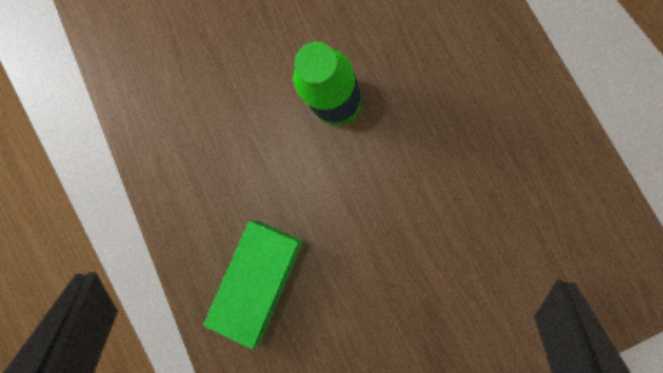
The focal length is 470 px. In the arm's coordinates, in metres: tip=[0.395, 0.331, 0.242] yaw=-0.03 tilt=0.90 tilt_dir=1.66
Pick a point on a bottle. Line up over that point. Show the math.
Bottle: pixel (328, 84)
Where the gripper would land if lowered vertically: (382, 238)
Error right in the image ≈ -0.036 m
Error up in the image ≈ 0.111 m
Image right, in the arm's axes = (cos(yaw), sin(yaw)) = (cos(-0.03), sin(-0.03)) = (1.000, -0.030)
Image up, in the arm's axes = (-sin(yaw), cos(yaw)) = (0.030, 1.000)
Move = error right × image right + error up × image up = -0.036 × (1.000, -0.030) + 0.111 × (0.030, 1.000) = (-0.033, 0.112) m
Goal = tip + move = (0.395, 0.331) + (-0.033, 0.112) = (0.362, 0.443) m
Distance to move = √((-0.033)² + 0.112²) = 0.117 m
Lined up already (within 0.02 m)? 0.117 ≥ 0.02, so no
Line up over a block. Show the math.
Block: pixel (253, 283)
Where the gripper would land if lowered vertically: (382, 238)
Error right in the image ≈ -0.105 m
Error up in the image ≈ -0.039 m
Image right, in the arm's axes = (cos(yaw), sin(yaw)) = (cos(-0.03), sin(-0.03)) = (1.000, -0.030)
Image up, in the arm's axes = (-sin(yaw), cos(yaw)) = (0.030, 1.000)
Move = error right × image right + error up × image up = -0.105 × (1.000, -0.030) + (-0.039) × (0.030, 1.000) = (-0.106, -0.036) m
Goal = tip + move = (0.395, 0.331) + (-0.106, -0.036) = (0.289, 0.295) m
Distance to move = √((-0.106)² + (-0.036)²) = 0.112 m
Lined up already (within 0.02 m)? 0.112 ≥ 0.02, so no
